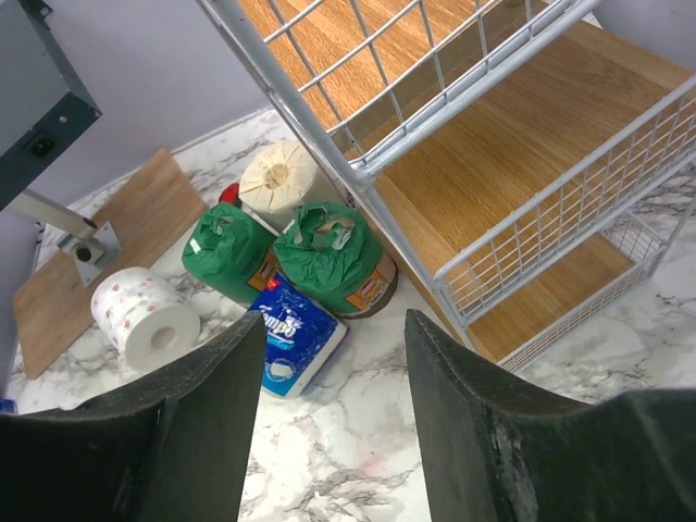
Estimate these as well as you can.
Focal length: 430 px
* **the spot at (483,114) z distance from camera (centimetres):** 28
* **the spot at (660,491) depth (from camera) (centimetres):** 3
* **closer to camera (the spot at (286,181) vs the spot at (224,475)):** spot at (224,475)
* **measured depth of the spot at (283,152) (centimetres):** 55
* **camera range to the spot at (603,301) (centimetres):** 42
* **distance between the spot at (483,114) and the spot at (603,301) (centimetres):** 25
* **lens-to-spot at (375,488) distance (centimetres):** 46
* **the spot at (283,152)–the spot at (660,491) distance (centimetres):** 56
